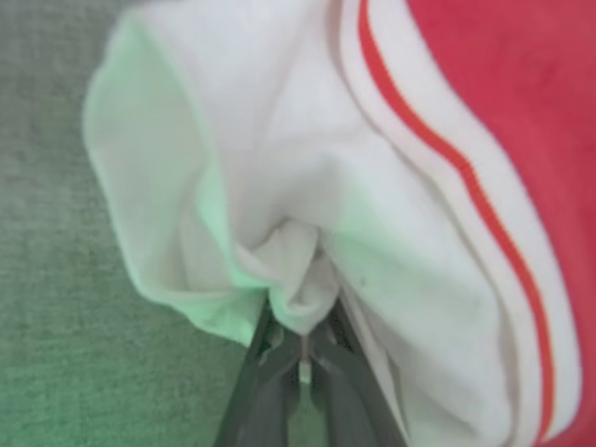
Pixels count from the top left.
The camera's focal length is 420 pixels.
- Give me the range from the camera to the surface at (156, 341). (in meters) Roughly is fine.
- 0.08 m
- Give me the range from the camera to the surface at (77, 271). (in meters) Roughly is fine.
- 0.07 m
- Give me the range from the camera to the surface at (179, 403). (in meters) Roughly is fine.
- 0.08 m
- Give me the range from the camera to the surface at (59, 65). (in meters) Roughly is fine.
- 0.07 m
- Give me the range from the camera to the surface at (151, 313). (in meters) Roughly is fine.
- 0.08 m
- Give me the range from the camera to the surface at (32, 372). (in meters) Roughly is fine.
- 0.07 m
